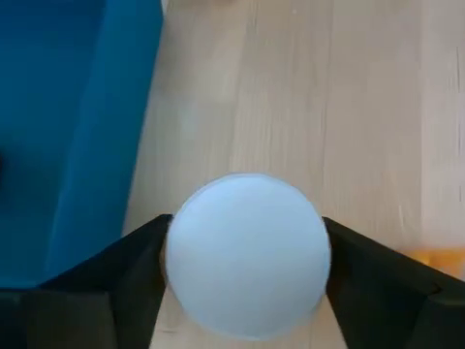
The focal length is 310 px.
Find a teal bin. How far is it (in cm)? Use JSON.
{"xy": [29, 69], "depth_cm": 18.2}
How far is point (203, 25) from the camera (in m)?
0.181
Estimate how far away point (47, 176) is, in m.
0.165
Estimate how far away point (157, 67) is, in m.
0.177
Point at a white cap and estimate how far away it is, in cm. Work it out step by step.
Pixel: (248, 255)
Opposite edges: (166, 256), (329, 256)
Apparent size = 329 - 166 = 163 px
Physical size ~ 4.3 cm
Distance from the camera = focal length * physical size / apparent size = 310 * 4.3 / 163 = 8.2 cm
